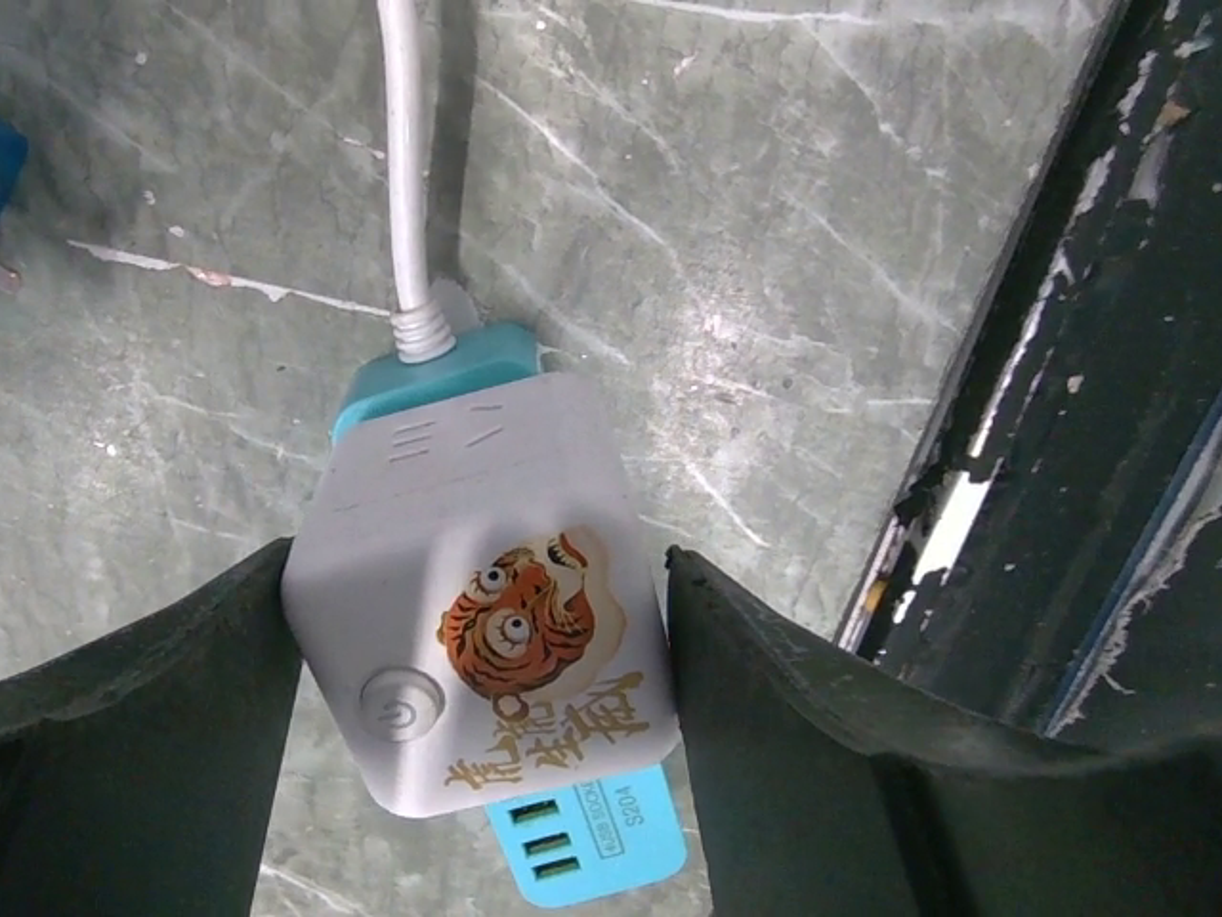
The white plug: how wide?
54 millimetres
Based on this photo, what's the distance between the white plug at (474, 612) and the teal power strip at (590, 835)?
130 millimetres
